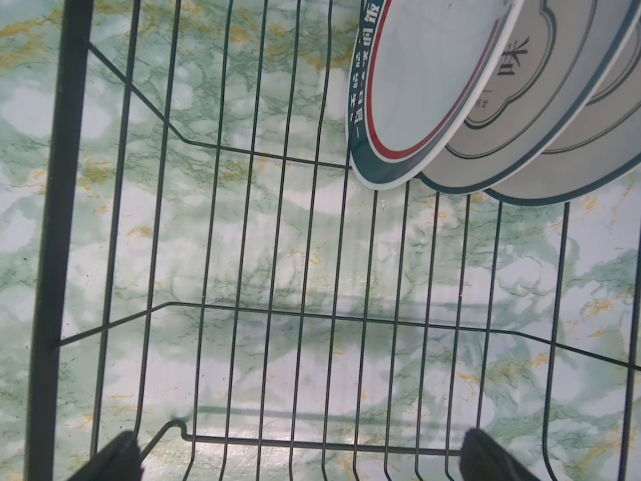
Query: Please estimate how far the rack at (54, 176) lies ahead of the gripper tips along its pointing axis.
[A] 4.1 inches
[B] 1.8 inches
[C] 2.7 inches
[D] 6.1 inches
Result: C
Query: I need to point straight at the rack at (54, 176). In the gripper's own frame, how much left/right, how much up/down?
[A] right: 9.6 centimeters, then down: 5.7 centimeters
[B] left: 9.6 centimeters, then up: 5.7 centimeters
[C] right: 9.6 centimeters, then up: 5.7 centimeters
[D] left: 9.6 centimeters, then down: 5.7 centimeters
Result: B
